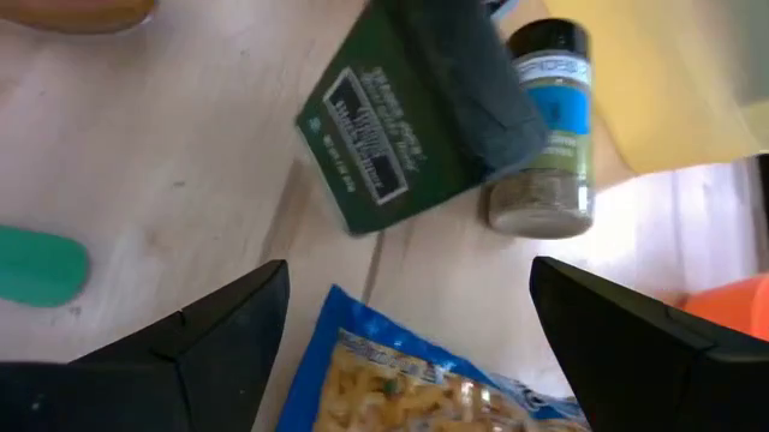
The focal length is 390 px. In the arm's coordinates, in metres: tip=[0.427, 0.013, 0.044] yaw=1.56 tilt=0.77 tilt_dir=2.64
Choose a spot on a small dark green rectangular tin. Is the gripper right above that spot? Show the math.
Small dark green rectangular tin: at (403, 126)
Spot straight below the gripper: (353, 298)
Offset right in the image ≈ -0.010 m, after correcting for the viewing angle (in raw pixels, the point is right of the landing spot)
Offset up in the image ≈ 0.041 m
Image right, in the arm's axes = (cos(yaw), sin(yaw)) = (cos(1.56), sin(1.56)) = (0.011, 1.000)
Image up, in the arm's axes = (-sin(yaw), cos(yaw)) = (-1.000, 0.011)
Move = offset right × image right + offset up × image up = -0.010 × (0.011, 1.000) + 0.041 × (-1.000, 0.011) = (-0.041, -0.010) m
New position = tip + move = (0.427, 0.013) + (-0.041, -0.010) = (0.386, 0.003) m
Distance to move = √((-0.041)² + (-0.010)²) = 0.042 m
Lined up (within 0.02 m)? 0.042 ≥ 0.02, so no
